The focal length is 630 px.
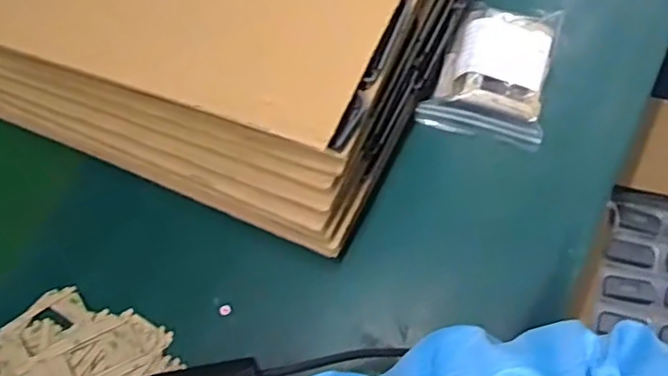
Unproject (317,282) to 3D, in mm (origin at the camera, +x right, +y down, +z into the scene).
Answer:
(-10, 64, 424)

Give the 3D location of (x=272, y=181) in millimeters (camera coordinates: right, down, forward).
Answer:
(-35, -3, 374)

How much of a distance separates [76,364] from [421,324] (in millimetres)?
221

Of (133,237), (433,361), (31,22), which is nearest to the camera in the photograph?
(433,361)

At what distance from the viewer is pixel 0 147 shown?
60.1 centimetres

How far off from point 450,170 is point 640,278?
653 millimetres

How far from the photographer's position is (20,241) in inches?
23.11

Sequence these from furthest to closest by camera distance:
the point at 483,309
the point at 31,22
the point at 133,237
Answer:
the point at 133,237 → the point at 483,309 → the point at 31,22

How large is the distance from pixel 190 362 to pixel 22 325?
4.67 inches

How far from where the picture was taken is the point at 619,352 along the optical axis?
1.026 ft

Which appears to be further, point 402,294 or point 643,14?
point 643,14

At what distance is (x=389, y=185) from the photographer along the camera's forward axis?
455 mm

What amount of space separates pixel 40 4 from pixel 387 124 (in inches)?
8.38

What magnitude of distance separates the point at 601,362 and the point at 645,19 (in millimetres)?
291

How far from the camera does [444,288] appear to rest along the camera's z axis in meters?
0.42

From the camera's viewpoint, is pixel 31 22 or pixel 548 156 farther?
pixel 548 156

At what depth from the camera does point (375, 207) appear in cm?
45.0

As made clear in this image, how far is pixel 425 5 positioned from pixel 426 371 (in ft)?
0.76

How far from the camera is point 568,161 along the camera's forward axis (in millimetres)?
428

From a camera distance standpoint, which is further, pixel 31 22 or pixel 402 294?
pixel 402 294

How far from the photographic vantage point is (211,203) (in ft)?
1.44

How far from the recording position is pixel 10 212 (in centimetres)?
58.7

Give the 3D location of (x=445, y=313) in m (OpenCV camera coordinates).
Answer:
(0.075, 0.084, 0.412)
